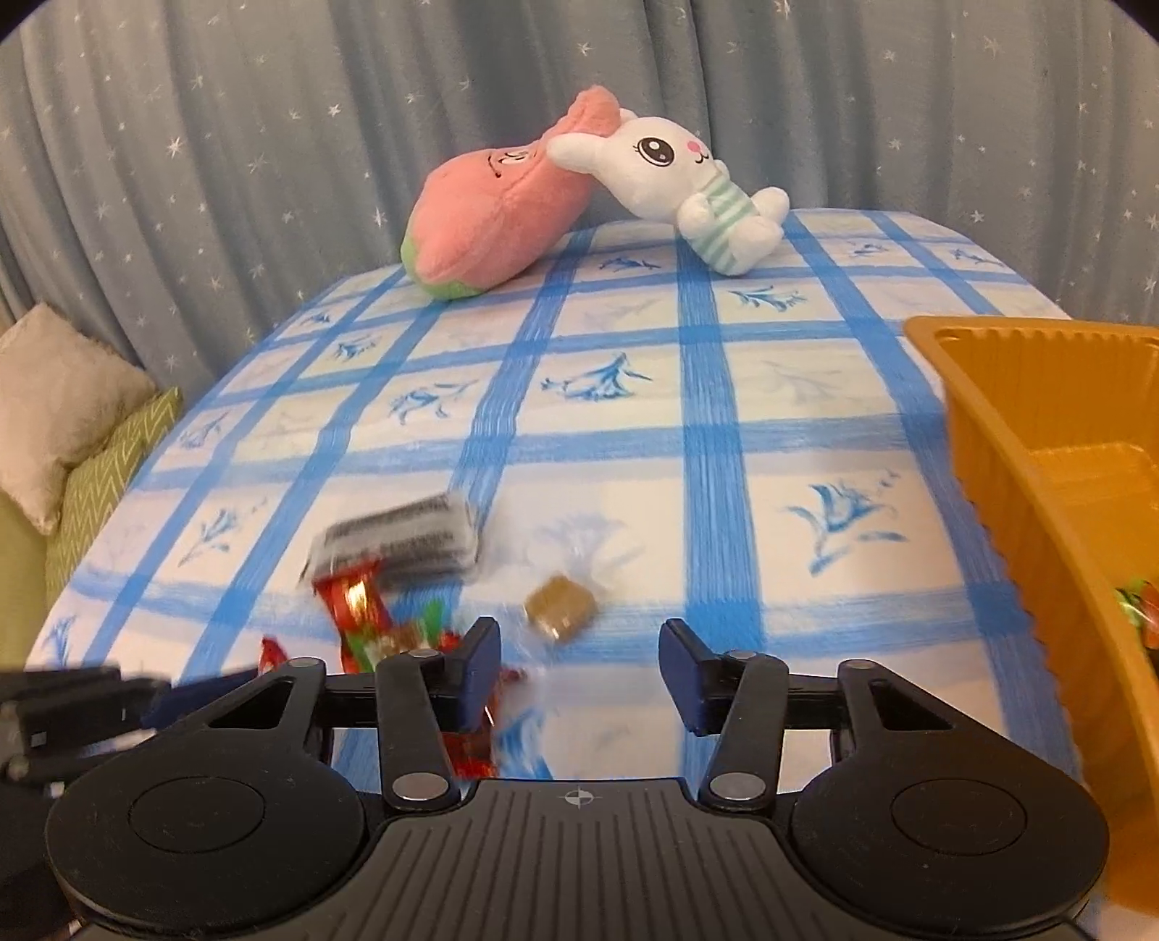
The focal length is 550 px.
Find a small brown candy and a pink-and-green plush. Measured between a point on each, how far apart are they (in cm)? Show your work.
Small brown candy: pixel (561, 606), depth: about 19.2 cm
Pink-and-green plush: pixel (484, 213), depth: about 38.6 cm
Gap in the image plane: about 27.5 cm
Depth gap = 38.6 - 19.2 = 19.4 cm
Total distance = sqrt(gap in the image plane^2 + depth gap^2) = sqrt(27.5^2 + 19.4^2) = 33.7 cm
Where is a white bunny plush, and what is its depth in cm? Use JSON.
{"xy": [666, 178], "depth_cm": 34.1}
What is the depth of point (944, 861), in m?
0.038
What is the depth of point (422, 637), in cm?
18.8
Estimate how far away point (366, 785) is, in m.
0.156
